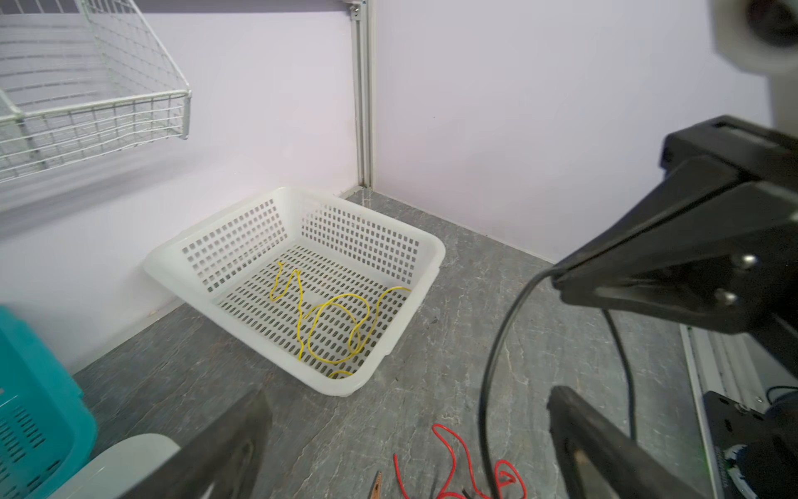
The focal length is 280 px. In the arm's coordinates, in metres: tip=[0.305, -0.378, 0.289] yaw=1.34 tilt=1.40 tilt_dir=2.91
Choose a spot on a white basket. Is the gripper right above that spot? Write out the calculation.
White basket: pixel (355, 252)
Where the gripper would land: below the image
Offset right in the image ≈ -0.076 m
Offset up in the image ≈ 0.362 m
Image right, in the arm's axes = (cos(yaw), sin(yaw)) = (cos(1.34), sin(1.34)) = (0.229, 0.973)
Image up, in the arm's axes = (-sin(yaw), cos(yaw)) = (-0.973, 0.229)
Move = offset right · image right + offset up · image up = -0.076 · (0.229, 0.973) + 0.362 · (-0.973, 0.229) = (-0.370, 0.009) m
New position = tip + move = (0.305, -0.378) + (-0.370, 0.009) = (-0.065, -0.369) m
Distance to move = √((-0.370)² + 0.009²) = 0.370 m
Lined up (within 0.02 m)? 0.370 ≥ 0.02, so no
